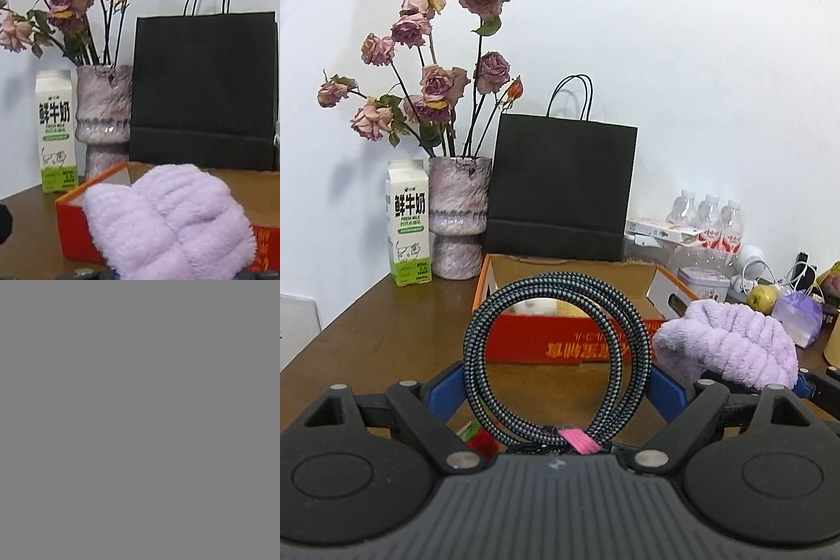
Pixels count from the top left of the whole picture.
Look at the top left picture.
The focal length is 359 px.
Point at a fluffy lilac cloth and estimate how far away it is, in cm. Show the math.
Pixel: (171, 245)
Edge pixels: (115, 271), (244, 211)
Size in pixels = sqrt((244 - 115)^2 + (271 - 211)^2) = 142 px
Actual size ≈ 4.8 cm
Distance = focal length * actual size / size in pixels = 359 * 4.8 / 142 = 12.1 cm
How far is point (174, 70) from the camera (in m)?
0.594
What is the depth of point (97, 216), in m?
0.128
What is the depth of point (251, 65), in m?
0.540
